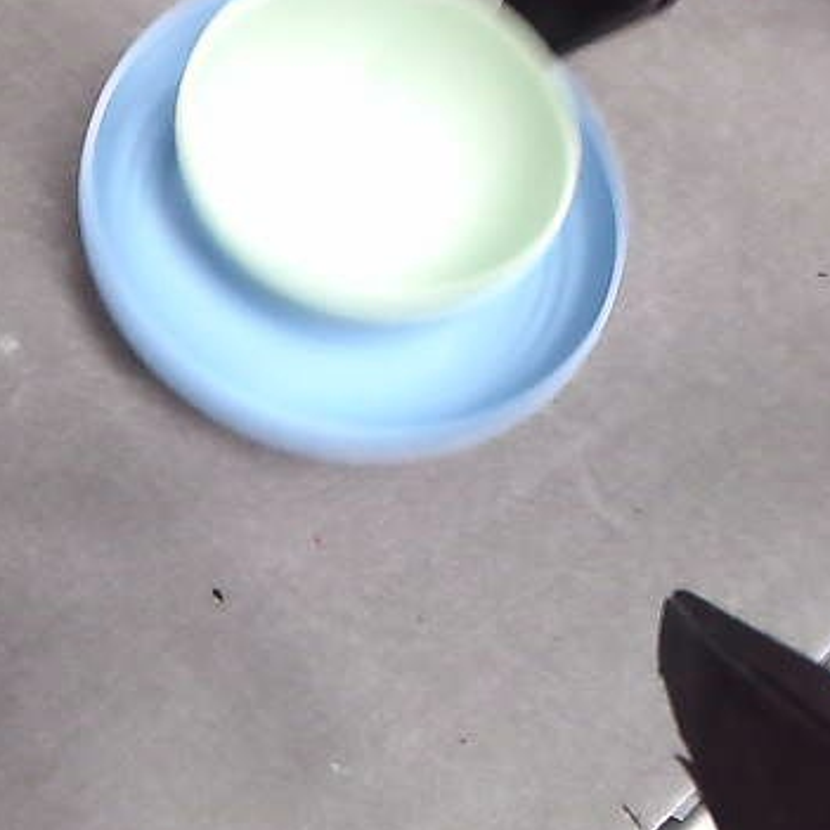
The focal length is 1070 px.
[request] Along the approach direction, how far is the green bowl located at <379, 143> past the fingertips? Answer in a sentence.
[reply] The approach depth from the fingertips to the green bowl located at <379, 143> is about 32.1 centimetres.
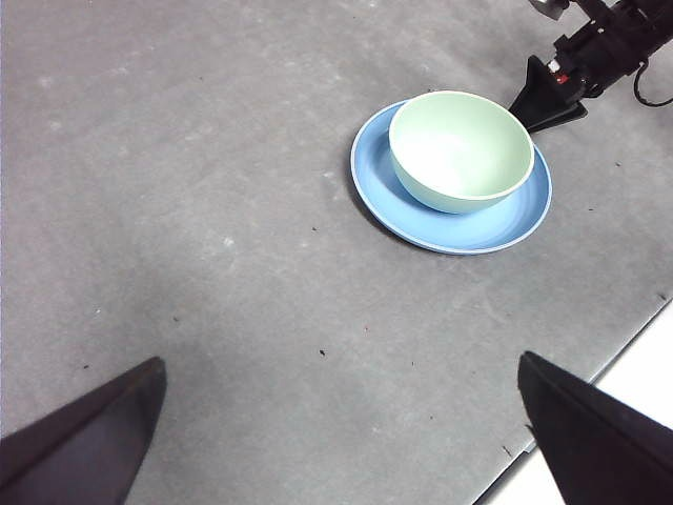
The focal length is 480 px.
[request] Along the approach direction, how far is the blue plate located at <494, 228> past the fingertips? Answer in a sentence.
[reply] The approach depth from the fingertips to the blue plate located at <494, 228> is about 33.8 centimetres.
